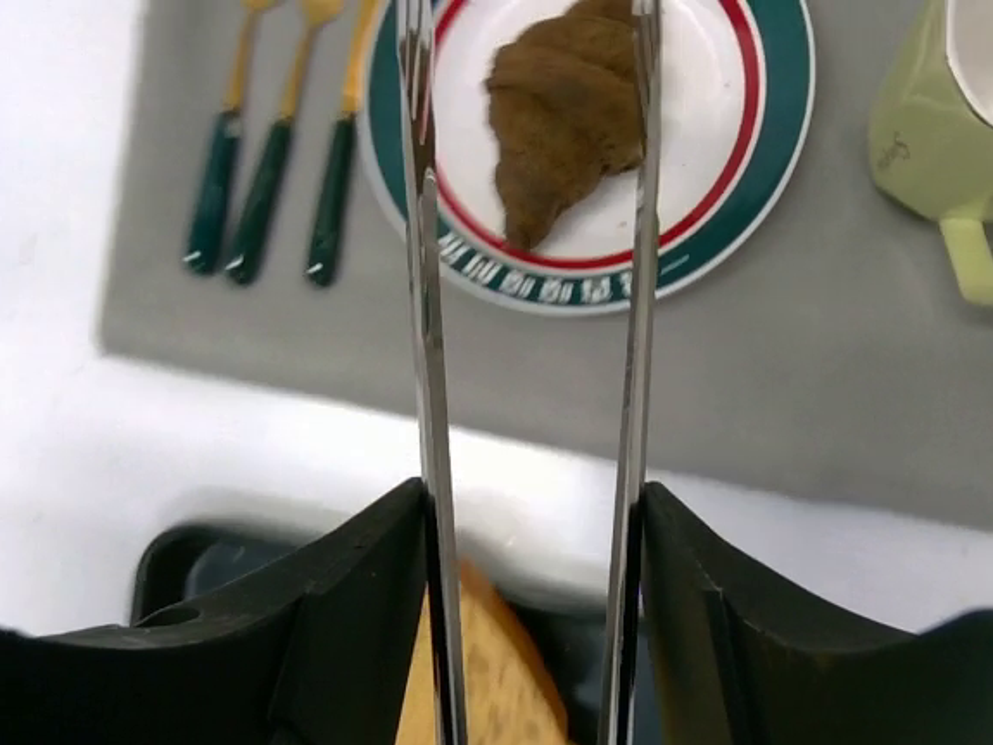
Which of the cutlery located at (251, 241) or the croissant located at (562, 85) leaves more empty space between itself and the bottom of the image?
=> the croissant
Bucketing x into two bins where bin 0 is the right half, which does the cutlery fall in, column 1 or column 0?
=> column 1
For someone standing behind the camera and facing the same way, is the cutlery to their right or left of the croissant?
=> left
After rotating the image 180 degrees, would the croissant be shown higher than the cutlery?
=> no
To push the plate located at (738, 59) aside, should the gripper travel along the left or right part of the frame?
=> right
